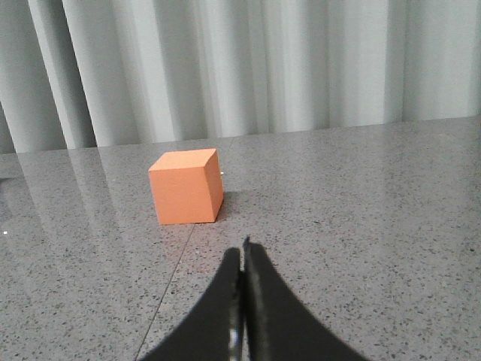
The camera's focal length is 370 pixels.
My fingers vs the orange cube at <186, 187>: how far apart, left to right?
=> 57 mm to the left
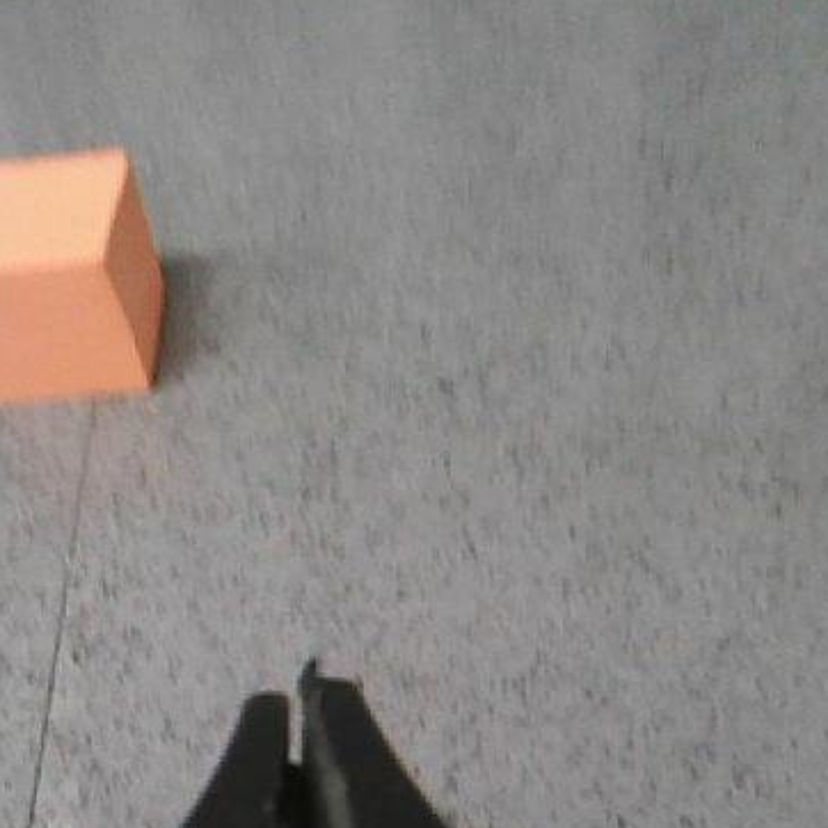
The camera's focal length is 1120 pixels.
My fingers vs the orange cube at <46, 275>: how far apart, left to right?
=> 80 mm to the left
